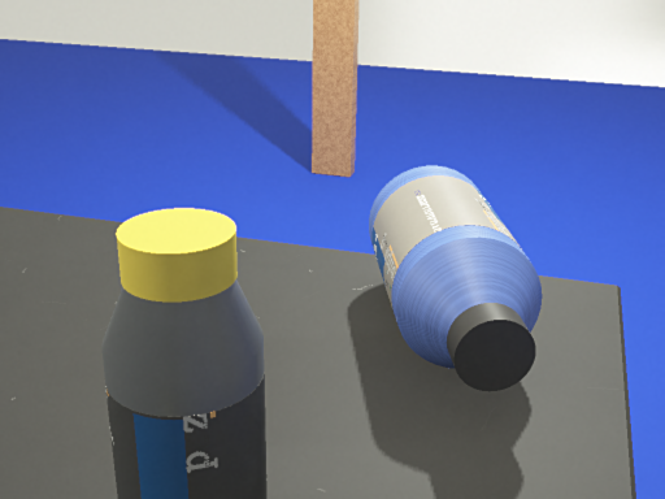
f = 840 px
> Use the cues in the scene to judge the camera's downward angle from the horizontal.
About 24°
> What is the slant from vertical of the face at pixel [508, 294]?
About 45°
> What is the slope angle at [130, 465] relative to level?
About 90°
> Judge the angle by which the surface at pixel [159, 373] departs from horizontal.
About 68°
